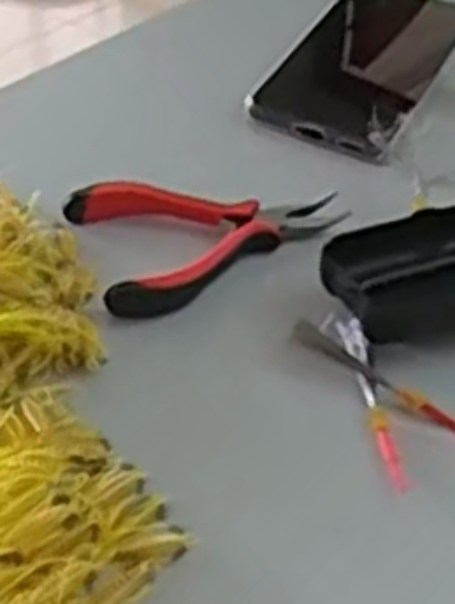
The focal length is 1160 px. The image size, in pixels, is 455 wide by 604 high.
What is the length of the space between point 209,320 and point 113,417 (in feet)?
0.217

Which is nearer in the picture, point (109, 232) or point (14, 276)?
point (14, 276)

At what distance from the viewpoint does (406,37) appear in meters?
0.648

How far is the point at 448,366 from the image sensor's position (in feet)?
1.477

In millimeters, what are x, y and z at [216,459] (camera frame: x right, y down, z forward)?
(-4, 53, 407)

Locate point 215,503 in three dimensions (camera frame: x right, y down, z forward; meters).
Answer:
(-0.005, 0.066, 0.395)

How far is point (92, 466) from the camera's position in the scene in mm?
389

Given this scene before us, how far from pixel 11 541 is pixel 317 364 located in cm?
13.9

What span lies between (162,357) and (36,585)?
11.3 centimetres

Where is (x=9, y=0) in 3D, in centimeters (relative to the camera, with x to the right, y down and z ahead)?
(-37.6, -51.9, 193.6)

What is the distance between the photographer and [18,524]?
365 millimetres

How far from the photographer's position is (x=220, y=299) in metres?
0.466

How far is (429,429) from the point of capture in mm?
428

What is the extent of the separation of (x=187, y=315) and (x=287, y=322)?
3.9 centimetres

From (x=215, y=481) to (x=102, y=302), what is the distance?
0.092m

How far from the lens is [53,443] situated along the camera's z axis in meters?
0.390

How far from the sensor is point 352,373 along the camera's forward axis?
0.444m

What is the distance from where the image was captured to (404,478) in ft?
1.346
